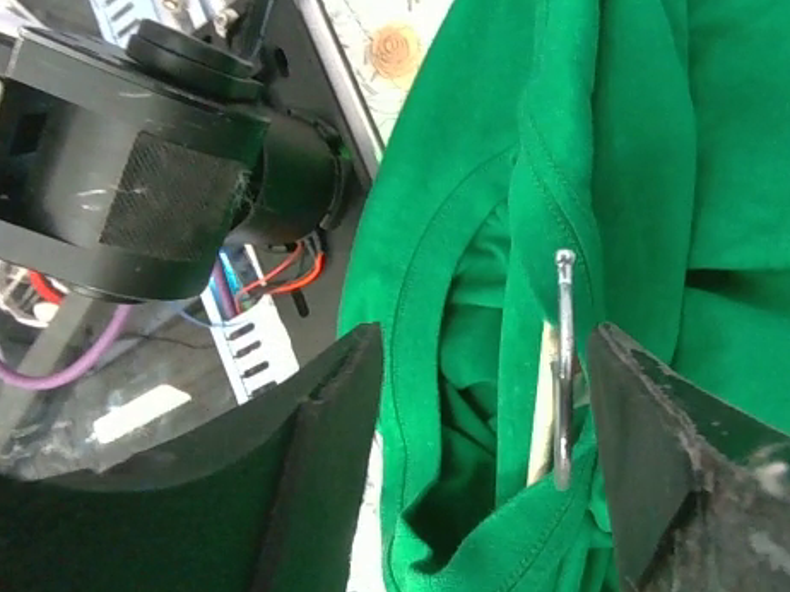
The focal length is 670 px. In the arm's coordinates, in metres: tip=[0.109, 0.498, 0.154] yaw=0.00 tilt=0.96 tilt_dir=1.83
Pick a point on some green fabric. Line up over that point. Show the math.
Green fabric: at (681, 82)
Spot straight below the gripper: (553, 322)
Offset right in the image ≈ 0.037 m
Offset up in the image ≈ 0.081 m
Image right, in the arm's axes = (cos(yaw), sin(yaw)) = (cos(0.00), sin(0.00)) = (1.000, 0.000)
Image up, in the arm's axes = (-sin(yaw), cos(yaw)) = (0.000, 1.000)
Move = offset right * image right + offset up * image up = 0.037 * (1.000, 0.000) + 0.081 * (0.000, 1.000) = (0.037, 0.081) m
Goal = tip + move = (0.109, 0.498) + (0.037, 0.081) = (0.146, 0.579) m
Distance to move = sqrt(0.037^2 + 0.081^2) = 0.089 m
Already lined up (within 0.02 m)? 0.089 >= 0.02, so no
